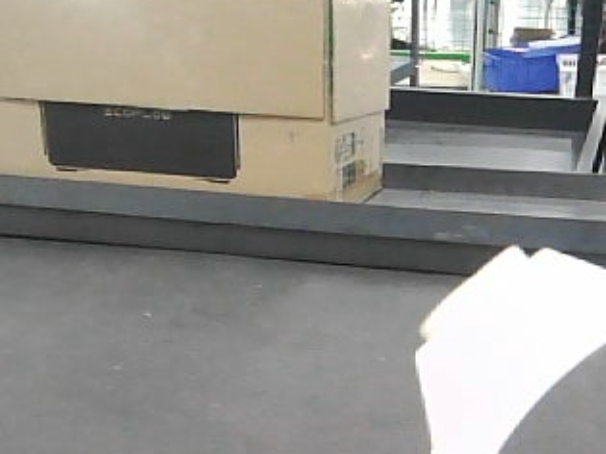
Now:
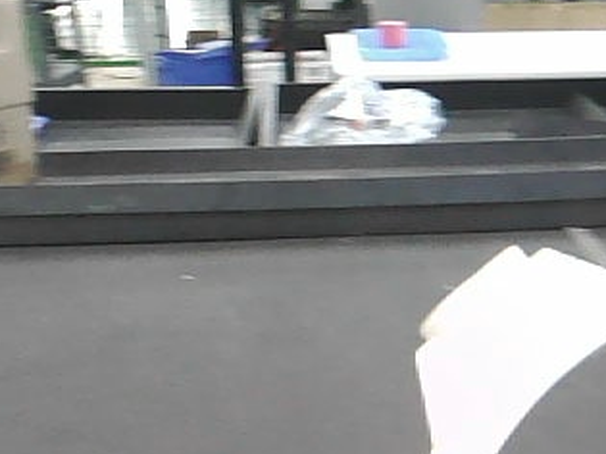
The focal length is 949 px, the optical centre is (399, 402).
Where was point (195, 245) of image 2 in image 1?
hidden
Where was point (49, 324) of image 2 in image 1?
[378, 356]
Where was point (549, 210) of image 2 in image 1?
out of view
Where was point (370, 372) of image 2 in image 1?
out of view
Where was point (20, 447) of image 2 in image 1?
out of view
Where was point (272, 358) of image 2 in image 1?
out of view
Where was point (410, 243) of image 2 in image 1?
out of view
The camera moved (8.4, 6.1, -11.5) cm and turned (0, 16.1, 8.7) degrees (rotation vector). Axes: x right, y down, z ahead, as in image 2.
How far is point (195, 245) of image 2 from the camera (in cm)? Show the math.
Match in image 1: hidden, so can't triangulate
Depth by eye ≈ 120.9 cm
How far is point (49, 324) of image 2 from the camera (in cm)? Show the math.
Match in image 1: (378, 356)
Lens distortion: small
Corrected for the turn = (378, 356) rotated by (0, -16.1, -8.7) degrees = (96, 379)
Disparity in y = 379 - 324 = 55 px
Pixels from centre = 379 - 402 = -23 px
Depth = (focal length · move down - pixels from centre · move ahead) / disparity = (949 · 6.1 - (-23) · (-11.5)) / 55 = (5788.9 - 264.5) / 55 = 5524.4 / 55 = 100.4 cm
